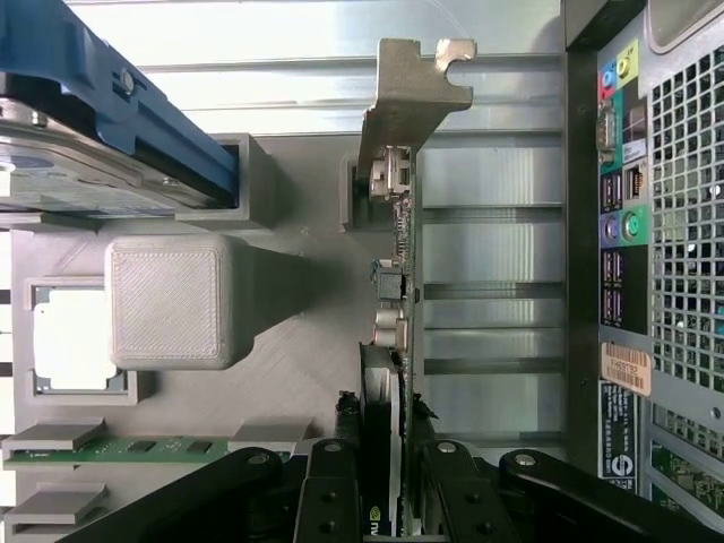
Taking depth into account, the spot at <212, 519> and the spot at <28, 40> are four inches apart.
Taking depth into account, the spot at <198, 69> and the spot at <669, 273> are ten inches apart.
Taking depth into account, the spot at <225, 471> and the spot at <565, 333> are seven inches apart.
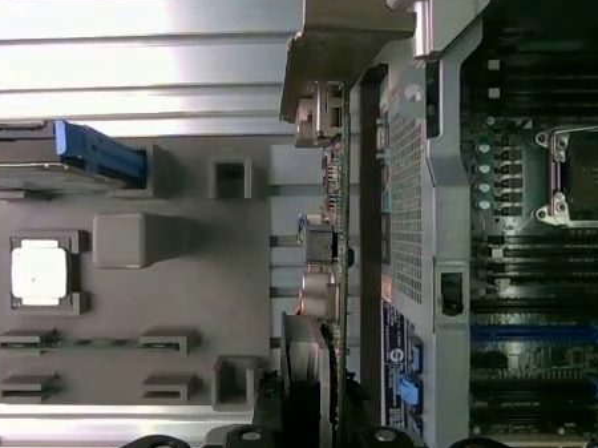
Taking depth into account, the spot at <584, 43> and the gpu located at <339, 31> are thirteen inches apart.
Taking depth into account, the spot at <0, 158> and the spot at <463, 118> are twelve inches apart.
Taking depth into account, the spot at <308, 208> and the spot at <67, 23> are ten inches apart.
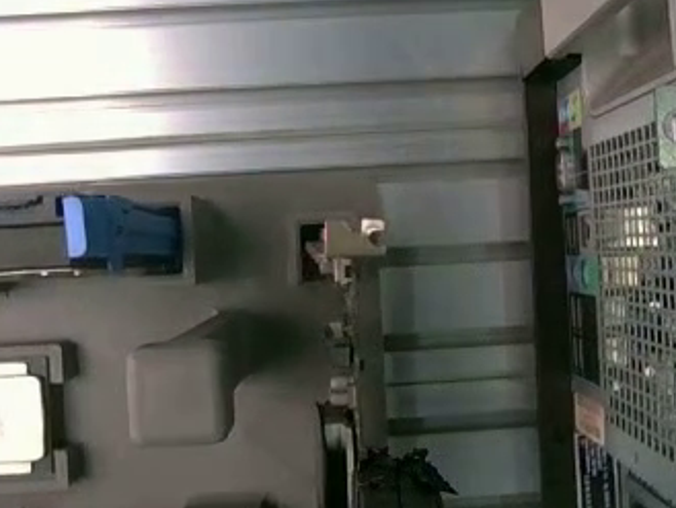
Taking depth into account, the thin strip located at <344, 373> and the spot at <372, 375> are three inches apart.
Taking depth into account, the spot at <430, 194> and the spot at <504, 459> are five inches apart.
Taking depth into account, the spot at <212, 395> and the spot at <570, 62> are eight inches apart.
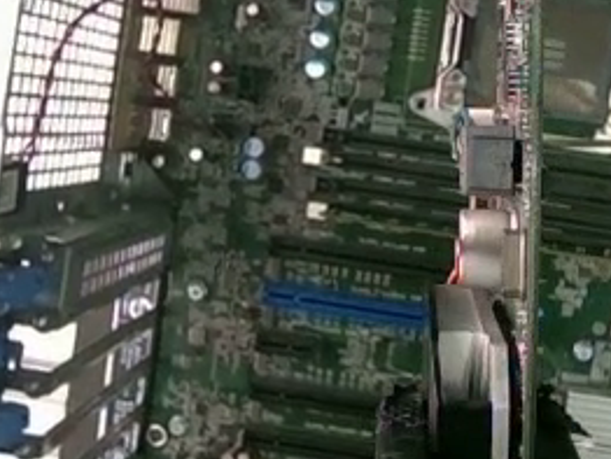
Taking depth into account, the spot at <432, 278> and the spot at <236, 40> are five inches apart.
Taking depth into account, the spot at <269, 415> and the spot at <89, 185> are five inches apart.
Taking depth into account, the spot at <64, 373> and the spot at <369, 113> are six inches apart.
